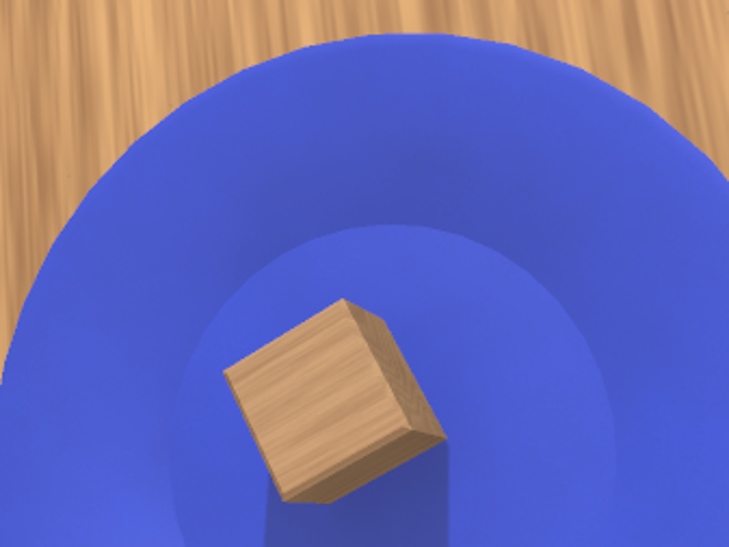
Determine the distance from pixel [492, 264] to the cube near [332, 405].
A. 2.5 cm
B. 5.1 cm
B. 5.1 cm
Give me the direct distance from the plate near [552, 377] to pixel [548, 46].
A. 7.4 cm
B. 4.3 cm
A. 7.4 cm
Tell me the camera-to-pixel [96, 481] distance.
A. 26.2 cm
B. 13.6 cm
A. 26.2 cm
